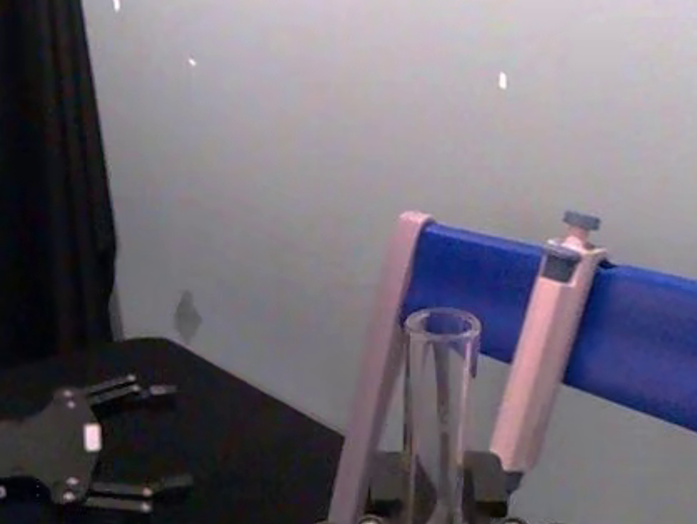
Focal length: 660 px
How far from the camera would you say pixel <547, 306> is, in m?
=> approximately 0.315 m
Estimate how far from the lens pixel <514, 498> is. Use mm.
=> approximately 532 mm
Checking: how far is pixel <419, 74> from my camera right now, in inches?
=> approximately 21.1 in
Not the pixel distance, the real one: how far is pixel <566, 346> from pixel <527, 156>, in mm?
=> approximately 195 mm
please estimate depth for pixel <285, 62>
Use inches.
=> approximately 25.9 in
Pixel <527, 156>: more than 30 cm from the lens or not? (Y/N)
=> Y
